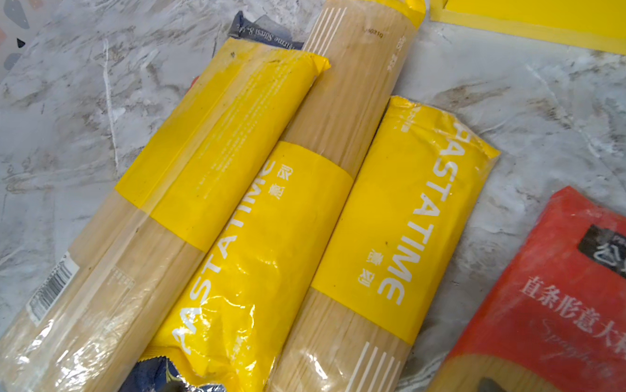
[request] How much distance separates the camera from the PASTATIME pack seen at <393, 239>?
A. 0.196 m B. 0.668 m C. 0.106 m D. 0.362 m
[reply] A
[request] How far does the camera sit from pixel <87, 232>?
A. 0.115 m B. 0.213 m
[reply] B
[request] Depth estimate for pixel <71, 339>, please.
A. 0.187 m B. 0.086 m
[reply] A
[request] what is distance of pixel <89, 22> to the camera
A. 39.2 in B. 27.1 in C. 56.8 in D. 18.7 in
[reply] D
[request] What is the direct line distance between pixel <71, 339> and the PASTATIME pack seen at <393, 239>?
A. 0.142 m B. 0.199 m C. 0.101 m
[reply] B
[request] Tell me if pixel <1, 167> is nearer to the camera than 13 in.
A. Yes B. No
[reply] B
